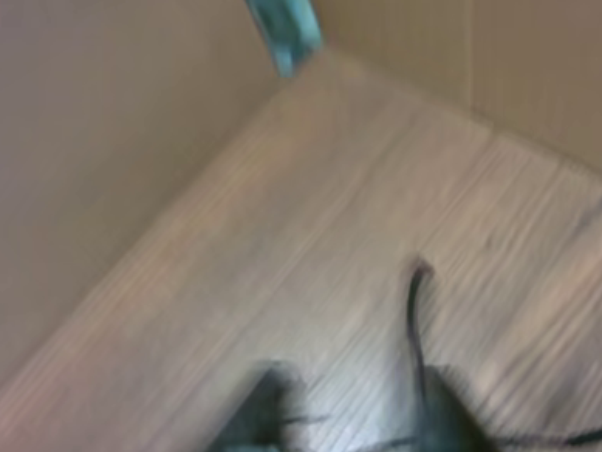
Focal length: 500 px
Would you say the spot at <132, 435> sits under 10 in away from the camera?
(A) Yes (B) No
B
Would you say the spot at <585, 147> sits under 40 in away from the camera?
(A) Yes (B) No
A
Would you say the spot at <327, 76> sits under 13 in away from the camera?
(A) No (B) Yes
A
